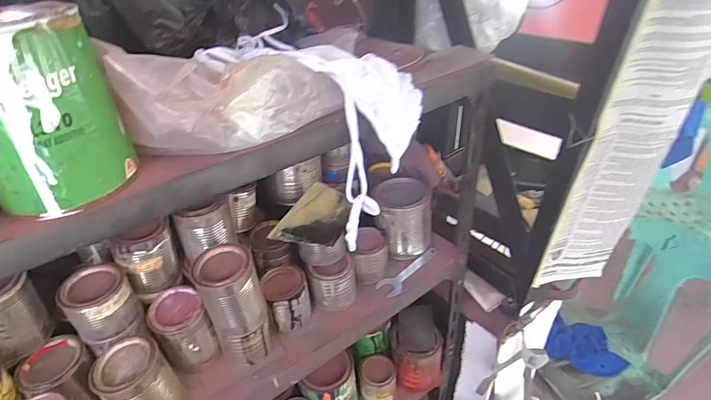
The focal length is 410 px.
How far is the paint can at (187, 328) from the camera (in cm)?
55.2
